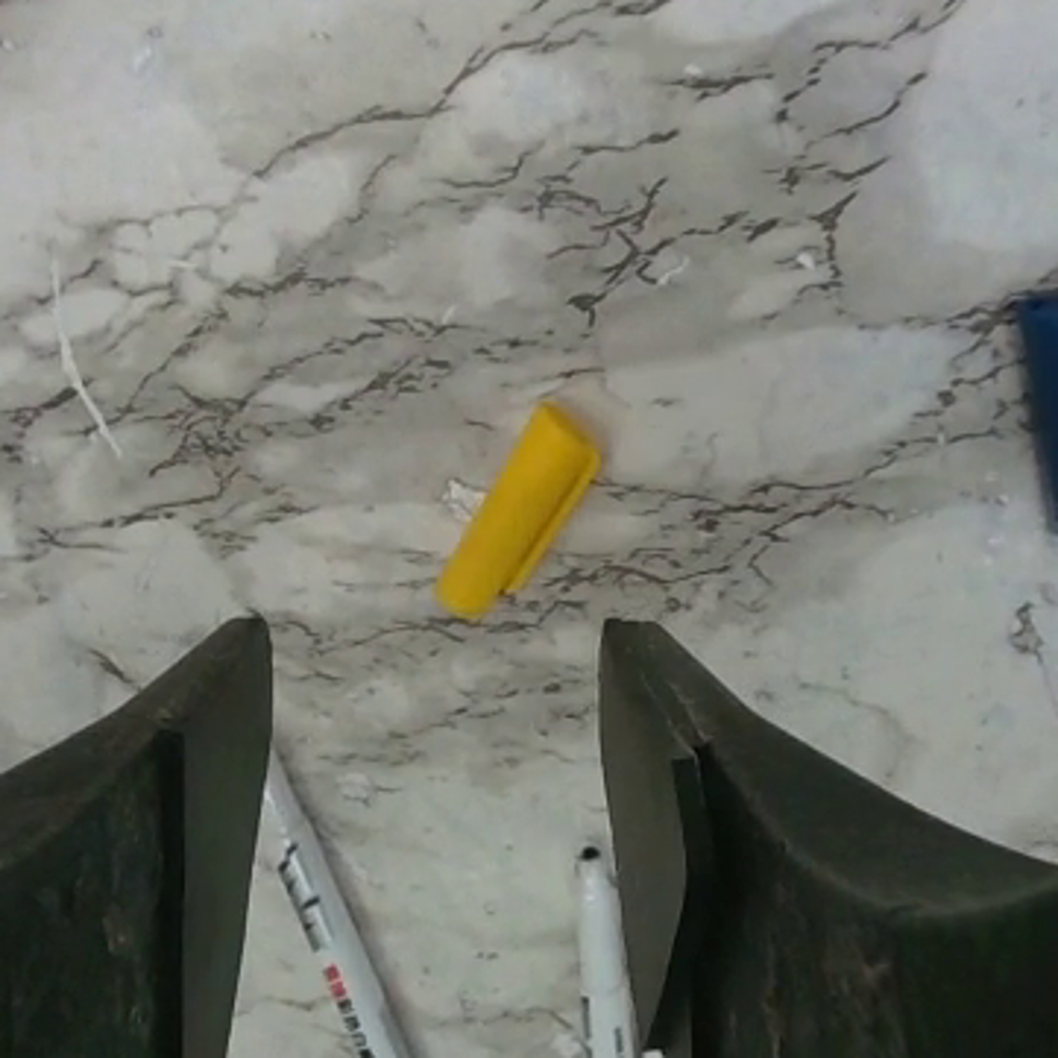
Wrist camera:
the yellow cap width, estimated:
1.4 centimetres
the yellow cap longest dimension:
4.1 centimetres
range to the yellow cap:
19.9 centimetres
